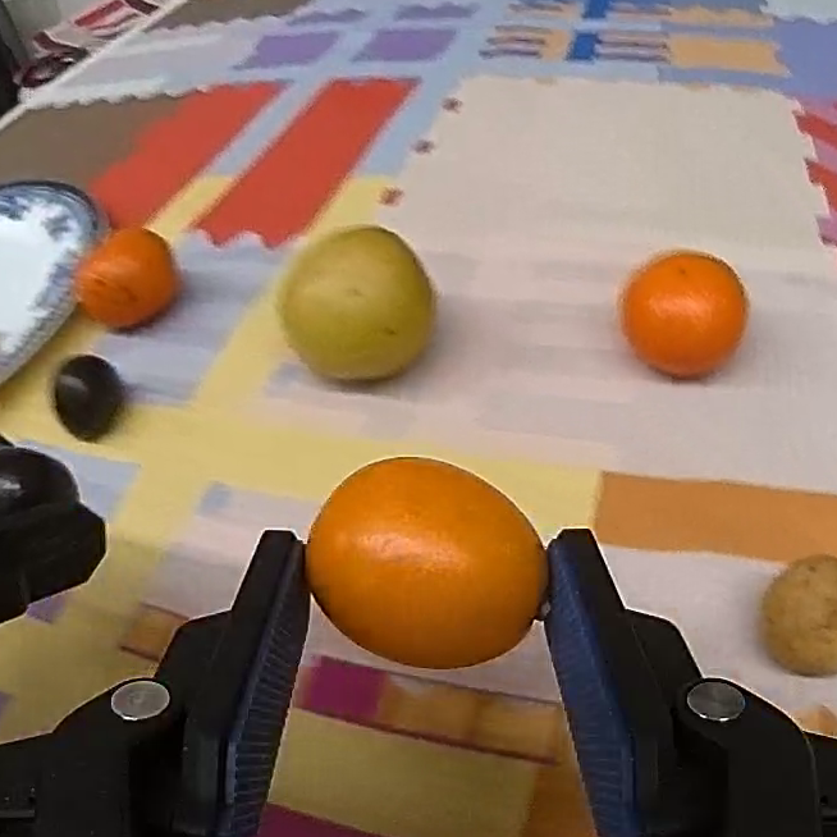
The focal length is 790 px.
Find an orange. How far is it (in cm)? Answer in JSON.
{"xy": [428, 563], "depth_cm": 10.3}
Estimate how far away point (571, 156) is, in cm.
35.4
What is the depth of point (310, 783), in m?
0.158
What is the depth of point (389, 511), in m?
0.108
